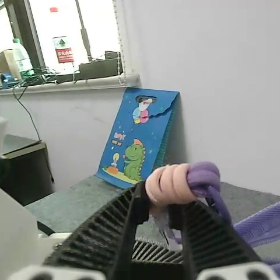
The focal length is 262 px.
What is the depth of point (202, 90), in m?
0.603
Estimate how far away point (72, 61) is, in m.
1.121
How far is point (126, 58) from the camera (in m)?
0.726
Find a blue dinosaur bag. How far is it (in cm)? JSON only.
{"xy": [139, 136], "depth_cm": 66.2}
